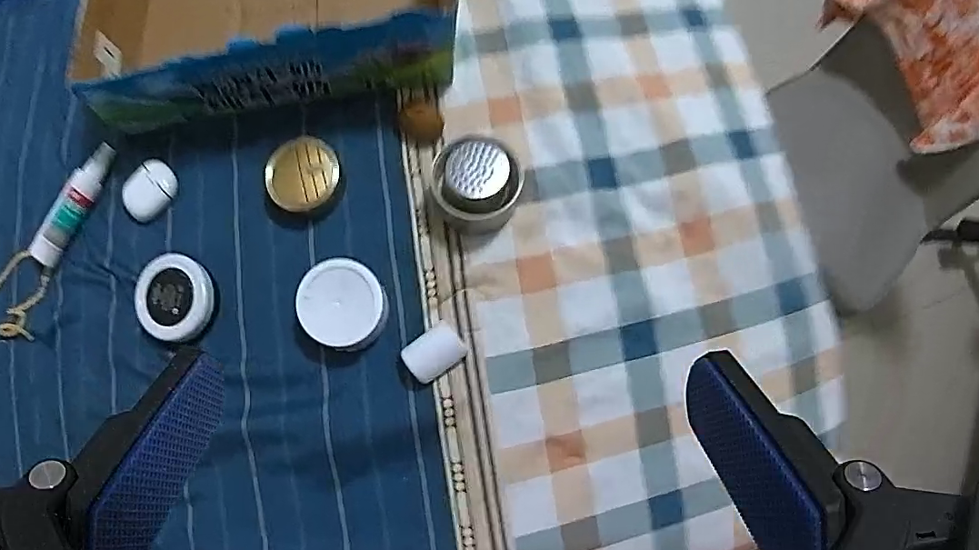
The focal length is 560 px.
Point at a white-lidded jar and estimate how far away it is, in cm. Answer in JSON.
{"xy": [340, 305], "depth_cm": 40.1}
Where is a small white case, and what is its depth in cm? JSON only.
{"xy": [433, 352], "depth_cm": 39.8}
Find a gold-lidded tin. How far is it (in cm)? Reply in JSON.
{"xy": [304, 170], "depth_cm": 44.4}
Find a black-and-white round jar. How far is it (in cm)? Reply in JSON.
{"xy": [174, 295], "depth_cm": 41.2}
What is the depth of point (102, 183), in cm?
46.4
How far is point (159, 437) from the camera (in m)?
0.084
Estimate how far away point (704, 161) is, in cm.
46.4
